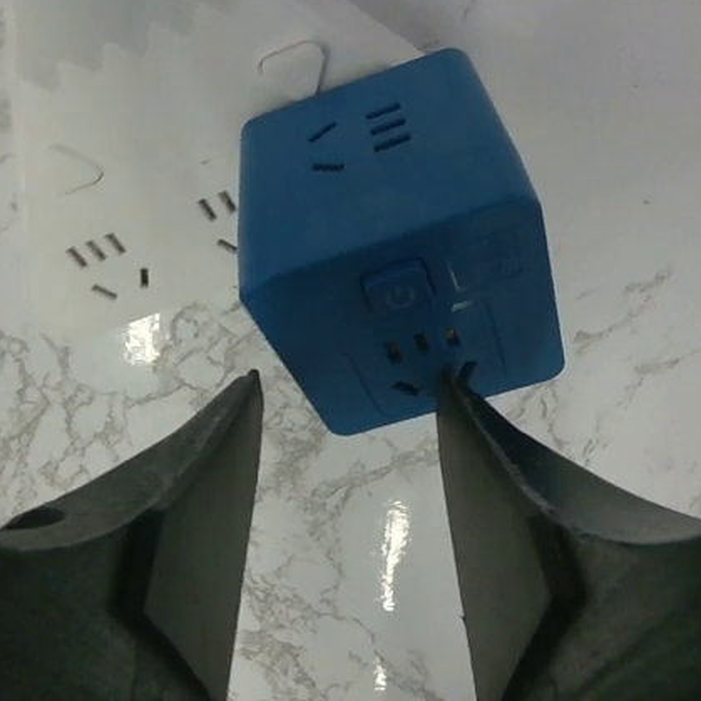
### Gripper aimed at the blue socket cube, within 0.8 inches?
No

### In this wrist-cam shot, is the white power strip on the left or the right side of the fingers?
From what I can see, left.

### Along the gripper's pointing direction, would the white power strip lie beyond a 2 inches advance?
Yes

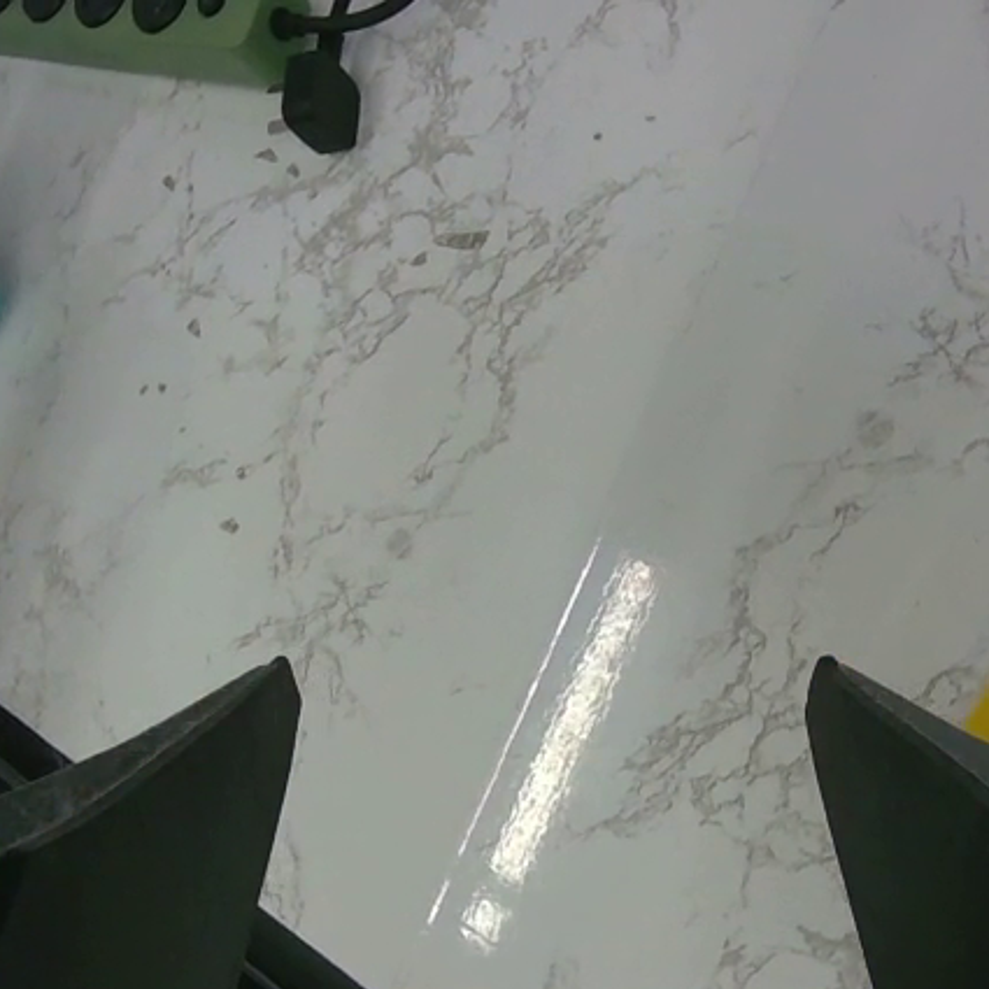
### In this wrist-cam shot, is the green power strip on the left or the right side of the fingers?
From what I can see, left.

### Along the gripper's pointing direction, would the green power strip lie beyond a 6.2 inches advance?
Yes

